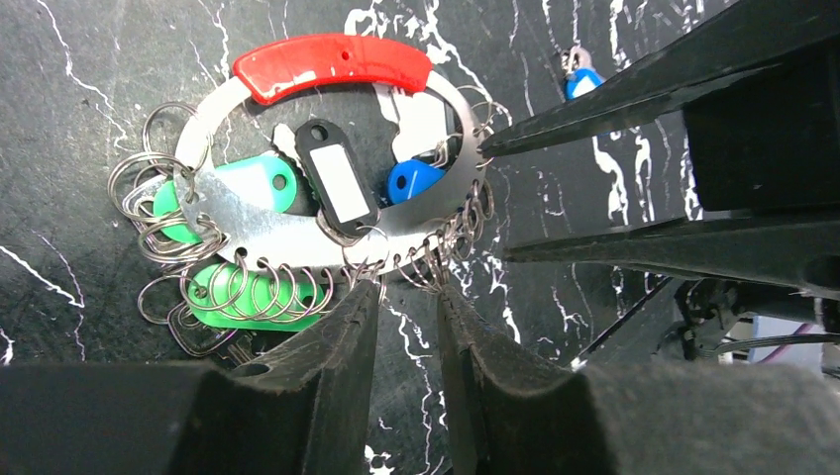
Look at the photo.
Relative to the green key at x=258, y=177, how far left/right, up/down and forward/back is the blue key at x=412, y=175, using the camera's directions?
2.2 inches right; 0.2 inches up; 1.1 inches forward
Is the blue key at x=412, y=175 narrow enough for a parallel gripper with a 1 inch stroke? True or false?
True
